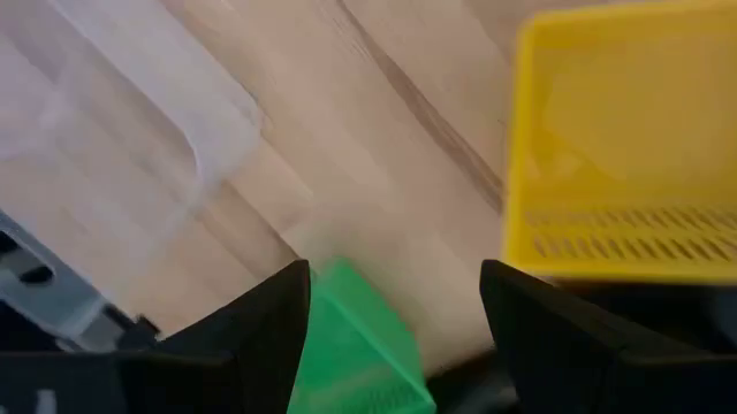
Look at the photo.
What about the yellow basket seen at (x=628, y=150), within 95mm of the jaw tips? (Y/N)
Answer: N
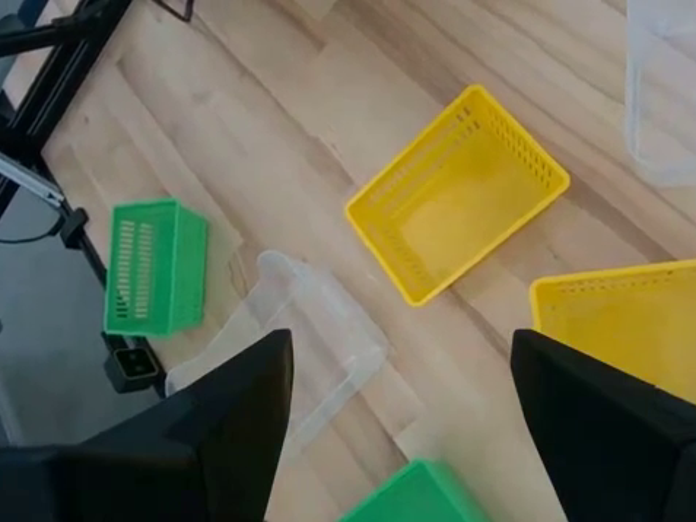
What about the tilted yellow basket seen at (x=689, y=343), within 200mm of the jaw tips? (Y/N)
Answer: N
